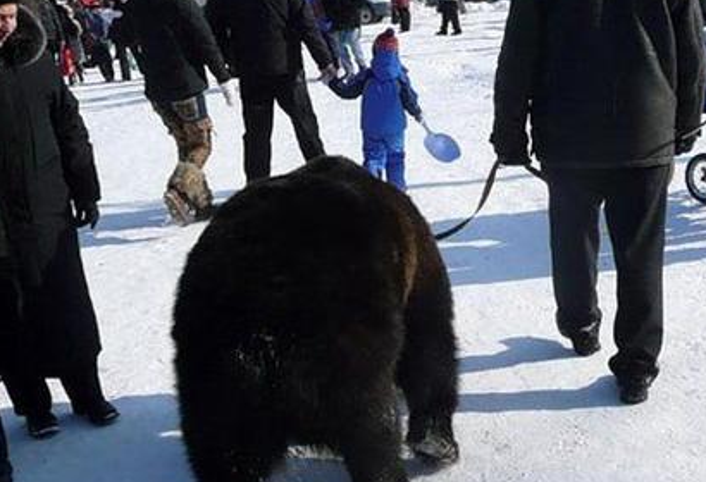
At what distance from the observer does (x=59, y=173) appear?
3408mm

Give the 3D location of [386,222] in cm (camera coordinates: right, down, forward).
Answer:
(11, -6, 287)

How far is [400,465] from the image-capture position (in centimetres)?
287

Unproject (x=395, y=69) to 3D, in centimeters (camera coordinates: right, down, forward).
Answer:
(30, -125, 612)

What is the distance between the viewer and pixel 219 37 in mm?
6539

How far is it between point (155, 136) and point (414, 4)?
28102 millimetres

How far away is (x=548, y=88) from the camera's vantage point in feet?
11.4

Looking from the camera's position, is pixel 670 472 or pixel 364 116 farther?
pixel 364 116

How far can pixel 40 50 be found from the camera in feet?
10.8

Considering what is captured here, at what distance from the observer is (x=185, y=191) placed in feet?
21.0

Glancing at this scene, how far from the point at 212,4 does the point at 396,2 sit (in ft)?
48.7

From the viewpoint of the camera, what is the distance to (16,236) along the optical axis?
3.28 meters

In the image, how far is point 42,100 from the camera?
330cm

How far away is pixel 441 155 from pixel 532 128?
2.49 metres

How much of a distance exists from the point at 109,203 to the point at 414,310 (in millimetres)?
5202

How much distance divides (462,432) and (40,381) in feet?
5.84

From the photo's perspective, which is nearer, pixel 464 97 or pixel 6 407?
pixel 6 407

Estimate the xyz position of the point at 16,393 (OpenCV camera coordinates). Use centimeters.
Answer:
(-143, 65, 356)

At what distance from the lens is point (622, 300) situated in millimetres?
3587

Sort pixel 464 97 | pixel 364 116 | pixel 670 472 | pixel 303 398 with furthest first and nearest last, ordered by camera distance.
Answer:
pixel 464 97 > pixel 364 116 > pixel 670 472 > pixel 303 398

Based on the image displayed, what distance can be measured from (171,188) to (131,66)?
520 inches

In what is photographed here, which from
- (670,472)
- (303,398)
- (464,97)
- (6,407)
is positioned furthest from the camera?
(464,97)

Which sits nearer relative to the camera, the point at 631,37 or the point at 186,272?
the point at 186,272
